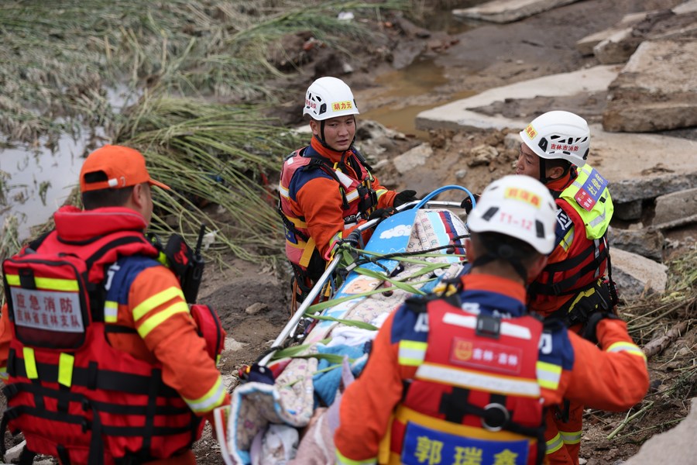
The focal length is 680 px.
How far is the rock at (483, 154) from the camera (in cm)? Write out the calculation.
Endpoints: (468, 153), (498, 153)
True size ≈ 29.5 cm
Size in the image = 498 - 468 = 30 px
Distance = focal length · true size / size in the image = 680 · 29.5 / 30 = 668.7 cm
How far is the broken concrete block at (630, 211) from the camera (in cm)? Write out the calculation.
Endpoints: (614, 213), (642, 209)
True size ≈ 24.5 cm
Size in the image = √((642 - 614)² + (213 - 209)²) = 28 px
Distance = focal length · true size / size in the image = 680 · 24.5 / 28 = 595.0 cm
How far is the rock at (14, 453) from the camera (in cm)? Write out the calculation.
Endpoints: (25, 440), (6, 461)
True size ≈ 15.5 cm
Size in the image = √((25 - 6)² + (461 - 440)²) = 28 px
Distance = focal length · true size / size in the image = 680 · 15.5 / 28 = 376.4 cm
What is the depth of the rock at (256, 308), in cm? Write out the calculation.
Endpoints: (245, 313), (266, 304)
True size ≈ 17.8 cm
Size in the image = √((266 - 245)² + (313 - 304)²) = 23 px
Distance = focal length · true size / size in the image = 680 · 17.8 / 23 = 526.3 cm
